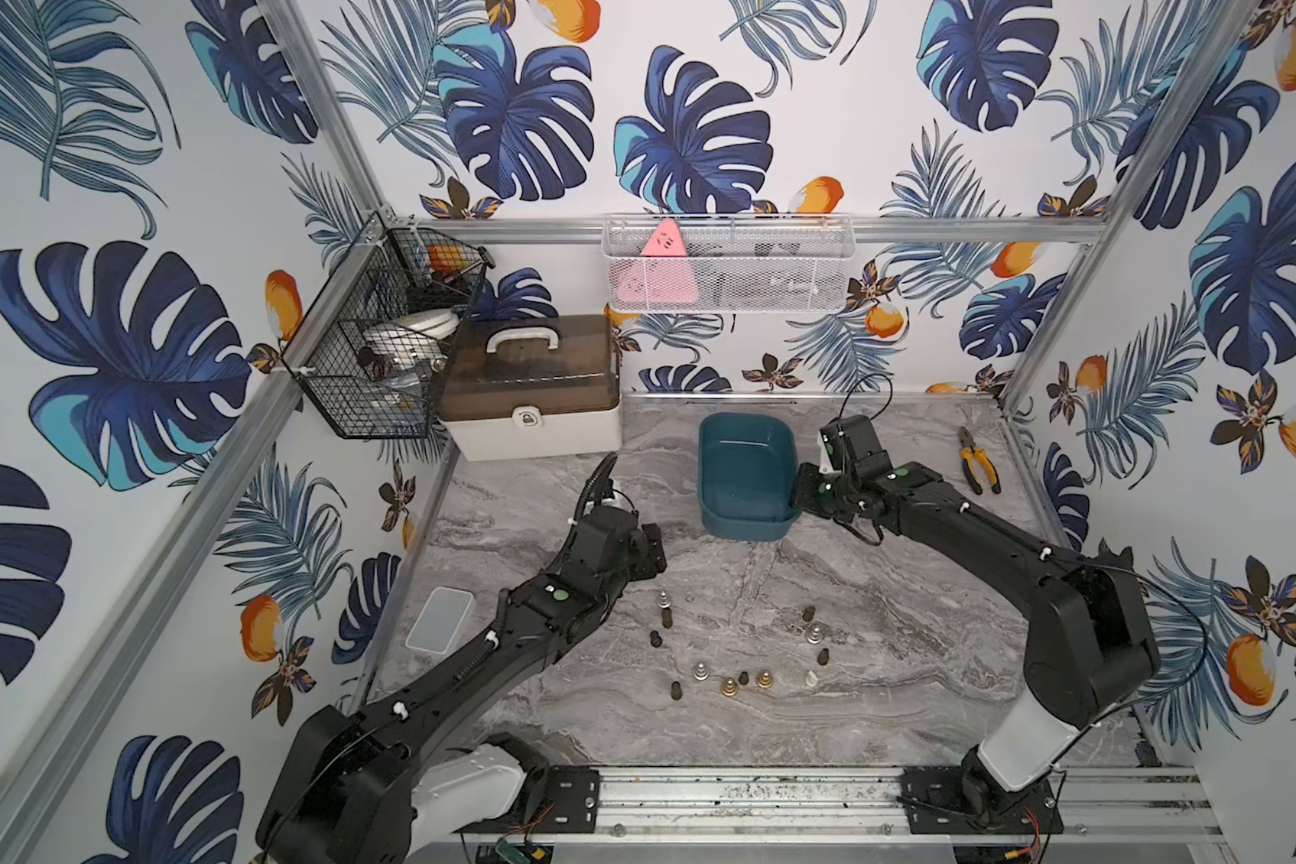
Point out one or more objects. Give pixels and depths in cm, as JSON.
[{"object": "black wire basket", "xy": [374, 341], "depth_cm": 81.6}, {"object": "white storage case brown lid", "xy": [533, 387], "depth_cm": 103.2}, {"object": "pink triangle card", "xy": [669, 284], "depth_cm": 90.0}]
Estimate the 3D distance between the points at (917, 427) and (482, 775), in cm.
99.1
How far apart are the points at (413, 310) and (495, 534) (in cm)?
40.2
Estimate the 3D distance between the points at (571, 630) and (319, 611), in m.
0.47
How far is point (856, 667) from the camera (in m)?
0.88
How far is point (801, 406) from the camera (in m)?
1.24
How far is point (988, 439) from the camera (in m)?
1.18
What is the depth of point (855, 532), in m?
0.75
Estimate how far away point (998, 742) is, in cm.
63.0
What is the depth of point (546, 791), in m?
0.70
